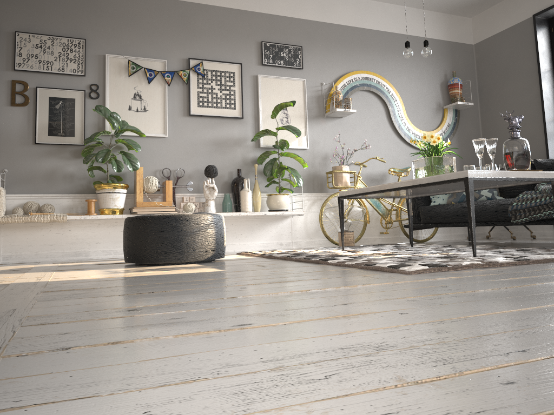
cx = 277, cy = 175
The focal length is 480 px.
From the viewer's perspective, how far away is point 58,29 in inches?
177

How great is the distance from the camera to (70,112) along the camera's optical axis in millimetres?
4434

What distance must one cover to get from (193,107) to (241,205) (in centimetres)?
113

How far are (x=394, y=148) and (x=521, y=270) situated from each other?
3.84m

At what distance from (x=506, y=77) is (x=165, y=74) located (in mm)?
4189

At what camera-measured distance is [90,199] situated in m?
4.43

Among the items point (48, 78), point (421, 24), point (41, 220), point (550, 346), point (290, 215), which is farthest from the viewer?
point (421, 24)

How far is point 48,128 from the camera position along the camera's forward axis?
4.35 metres

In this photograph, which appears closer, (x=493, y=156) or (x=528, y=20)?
(x=493, y=156)

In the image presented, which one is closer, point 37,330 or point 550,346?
point 550,346

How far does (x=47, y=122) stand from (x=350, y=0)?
3704mm

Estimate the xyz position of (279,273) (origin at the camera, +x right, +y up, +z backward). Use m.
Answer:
(0.01, -0.48, -2.34)

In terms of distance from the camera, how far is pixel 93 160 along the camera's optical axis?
170 inches

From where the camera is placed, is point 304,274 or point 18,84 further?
point 18,84

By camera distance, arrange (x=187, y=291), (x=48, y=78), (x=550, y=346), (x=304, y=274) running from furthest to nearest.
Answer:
(x=48, y=78), (x=304, y=274), (x=187, y=291), (x=550, y=346)

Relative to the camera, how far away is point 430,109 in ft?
20.0

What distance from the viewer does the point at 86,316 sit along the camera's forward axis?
1268 mm

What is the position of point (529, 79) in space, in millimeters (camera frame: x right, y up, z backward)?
(3016, 1142, -5707)

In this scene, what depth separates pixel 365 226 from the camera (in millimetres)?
5286

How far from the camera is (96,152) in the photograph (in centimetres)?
450

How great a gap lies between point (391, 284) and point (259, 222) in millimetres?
3349

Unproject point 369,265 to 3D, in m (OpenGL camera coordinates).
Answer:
(0.47, -0.46, -2.41)

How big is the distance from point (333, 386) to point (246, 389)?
117mm
